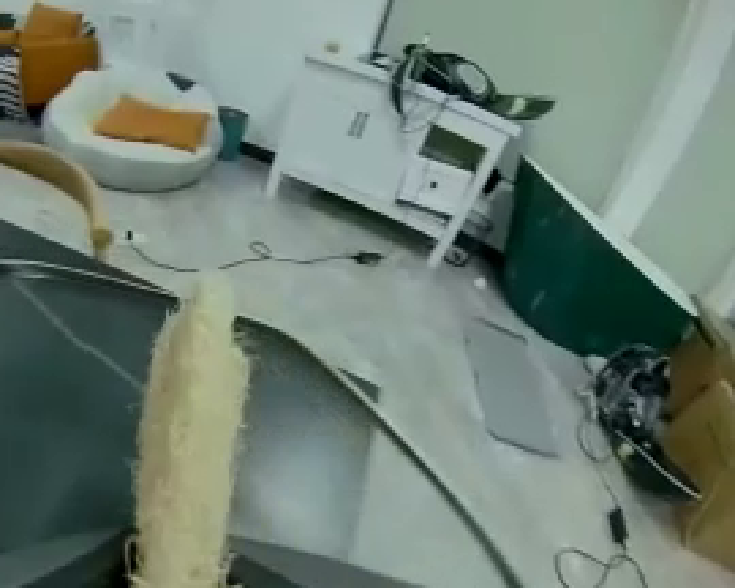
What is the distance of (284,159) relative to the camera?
213.4 centimetres

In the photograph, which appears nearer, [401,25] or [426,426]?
[426,426]

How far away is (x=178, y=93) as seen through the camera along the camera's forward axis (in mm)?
2092

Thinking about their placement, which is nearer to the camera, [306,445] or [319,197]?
[306,445]

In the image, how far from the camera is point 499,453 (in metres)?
1.46

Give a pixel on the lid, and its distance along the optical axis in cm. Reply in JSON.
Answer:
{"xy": [36, 374], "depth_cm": 14.9}

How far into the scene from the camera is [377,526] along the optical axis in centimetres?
103.2

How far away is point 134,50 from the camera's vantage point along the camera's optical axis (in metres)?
2.00

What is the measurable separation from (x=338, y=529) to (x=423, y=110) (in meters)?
2.02

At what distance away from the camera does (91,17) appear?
2.18 meters

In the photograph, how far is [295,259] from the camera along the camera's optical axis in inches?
72.25

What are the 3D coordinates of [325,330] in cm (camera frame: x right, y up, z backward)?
(-14.9, -13.4, -154.0)

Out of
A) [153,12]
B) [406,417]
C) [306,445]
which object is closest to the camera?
[306,445]

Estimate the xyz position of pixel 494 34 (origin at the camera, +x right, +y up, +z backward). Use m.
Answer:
(0.796, 1.419, -2.293)

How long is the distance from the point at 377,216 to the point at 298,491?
95.92 inches

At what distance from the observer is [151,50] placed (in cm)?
206.8

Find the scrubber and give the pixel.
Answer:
(189,415)

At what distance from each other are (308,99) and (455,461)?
5.530 feet

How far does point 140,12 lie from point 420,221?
196.0 cm
